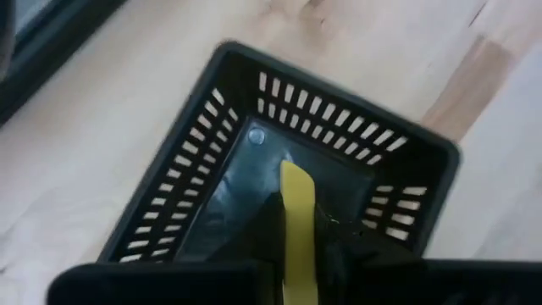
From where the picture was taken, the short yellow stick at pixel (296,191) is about 97 millimeters away.
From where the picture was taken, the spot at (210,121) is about 135 millimeters away.
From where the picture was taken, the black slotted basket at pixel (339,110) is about 125 millimeters away.
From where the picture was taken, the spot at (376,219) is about 143 millimeters away.
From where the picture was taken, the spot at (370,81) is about 173 millimeters away.
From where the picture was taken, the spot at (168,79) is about 176 millimeters away.
